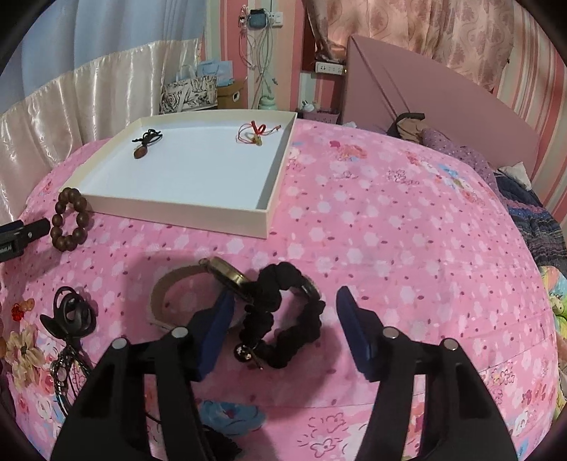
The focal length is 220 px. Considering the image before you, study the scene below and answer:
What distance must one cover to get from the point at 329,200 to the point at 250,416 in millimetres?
212

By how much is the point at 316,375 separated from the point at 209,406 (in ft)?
0.24

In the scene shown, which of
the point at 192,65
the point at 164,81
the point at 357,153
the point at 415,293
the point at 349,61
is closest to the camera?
the point at 415,293

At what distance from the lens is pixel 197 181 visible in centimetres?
24.7

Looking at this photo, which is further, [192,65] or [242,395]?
[192,65]

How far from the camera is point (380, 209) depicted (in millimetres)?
221

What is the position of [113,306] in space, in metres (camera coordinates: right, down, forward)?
(-0.147, 0.064, 0.138)

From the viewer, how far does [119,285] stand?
0.15m

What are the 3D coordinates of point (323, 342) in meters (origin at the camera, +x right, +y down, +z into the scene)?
(0.027, 0.076, 0.136)

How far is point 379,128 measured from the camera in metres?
1.02

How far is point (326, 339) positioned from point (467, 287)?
15.5cm

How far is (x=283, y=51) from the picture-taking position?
0.86 m

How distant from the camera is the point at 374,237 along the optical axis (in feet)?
0.65

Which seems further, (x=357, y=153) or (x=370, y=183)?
(x=357, y=153)

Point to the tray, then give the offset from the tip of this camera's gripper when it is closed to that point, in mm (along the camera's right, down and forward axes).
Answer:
(184, 216), offset (-92, -51, 56)

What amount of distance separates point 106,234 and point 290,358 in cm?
23.0

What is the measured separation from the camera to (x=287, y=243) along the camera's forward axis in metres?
0.19

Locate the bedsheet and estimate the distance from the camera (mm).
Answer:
(390,231), 202 mm

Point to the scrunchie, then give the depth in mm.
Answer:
[284, 319], 147 mm

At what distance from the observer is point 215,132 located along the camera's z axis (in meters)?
0.34
